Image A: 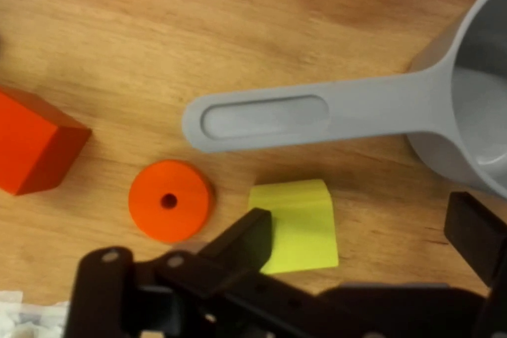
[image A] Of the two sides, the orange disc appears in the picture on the left.
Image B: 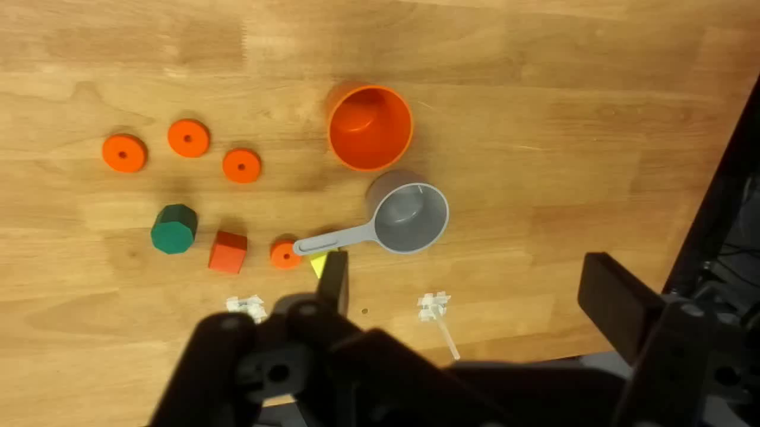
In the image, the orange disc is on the left.
